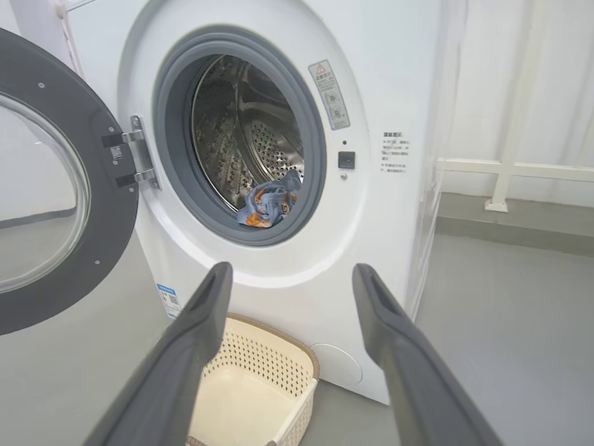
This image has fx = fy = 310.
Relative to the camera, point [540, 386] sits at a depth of 0.591 m.
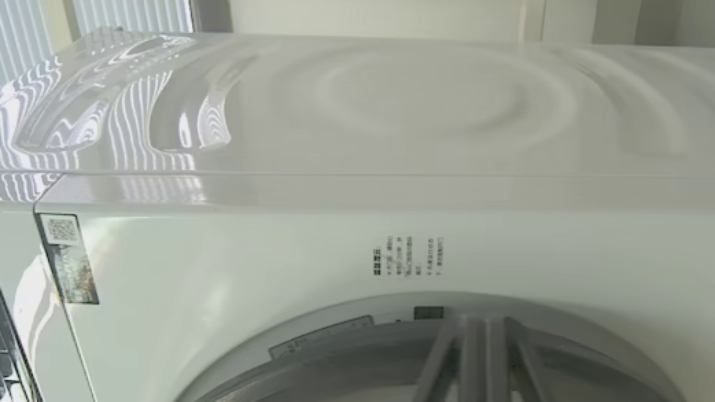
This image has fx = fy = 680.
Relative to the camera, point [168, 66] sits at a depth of 0.711 m.
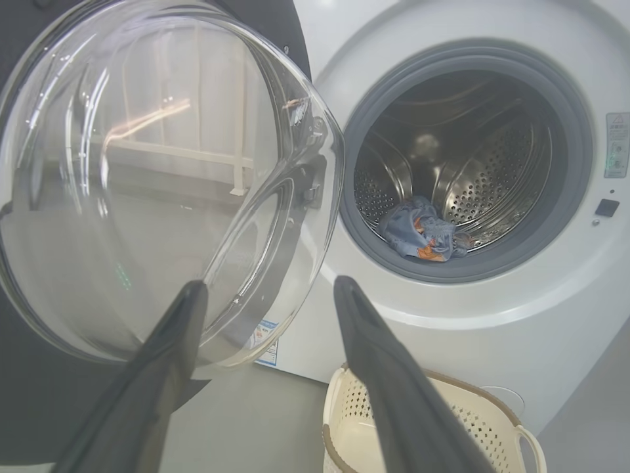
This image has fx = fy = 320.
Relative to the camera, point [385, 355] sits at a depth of 0.073 m.
